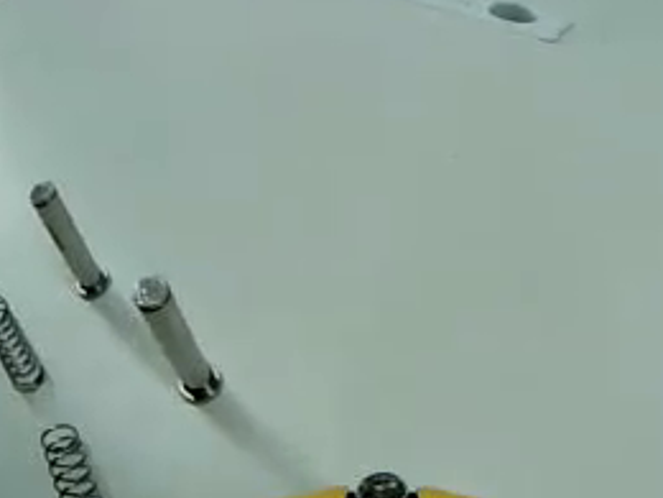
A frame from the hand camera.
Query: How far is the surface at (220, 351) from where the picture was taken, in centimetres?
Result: 20.7 cm.
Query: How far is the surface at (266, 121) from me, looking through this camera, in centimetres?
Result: 30.9 cm.
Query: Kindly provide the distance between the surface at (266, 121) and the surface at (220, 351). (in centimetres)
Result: 15.3 cm.
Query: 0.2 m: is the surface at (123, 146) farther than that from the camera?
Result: Yep.
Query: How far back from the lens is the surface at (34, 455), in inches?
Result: 7.0 in.
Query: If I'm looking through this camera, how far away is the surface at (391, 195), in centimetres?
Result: 26.0 cm.
